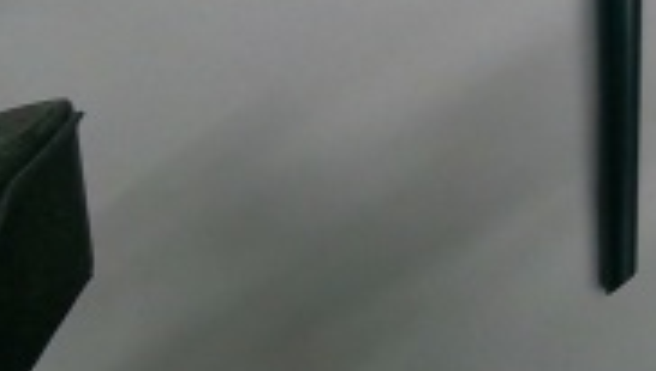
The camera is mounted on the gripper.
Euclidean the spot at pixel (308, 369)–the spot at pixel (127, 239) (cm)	4
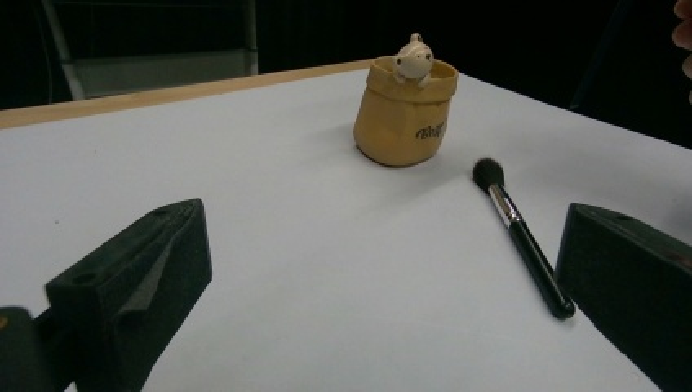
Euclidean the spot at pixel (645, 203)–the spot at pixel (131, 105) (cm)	52
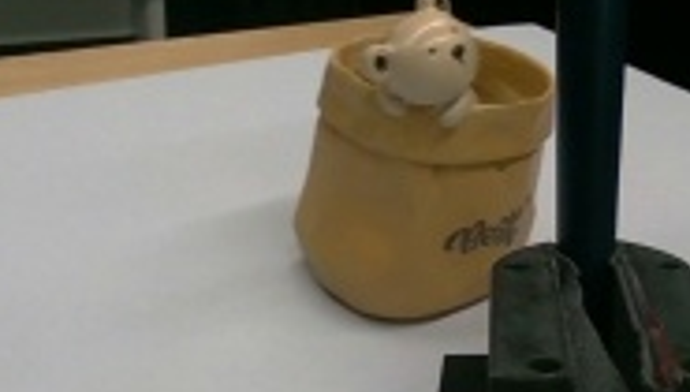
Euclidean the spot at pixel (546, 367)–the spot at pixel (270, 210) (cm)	27
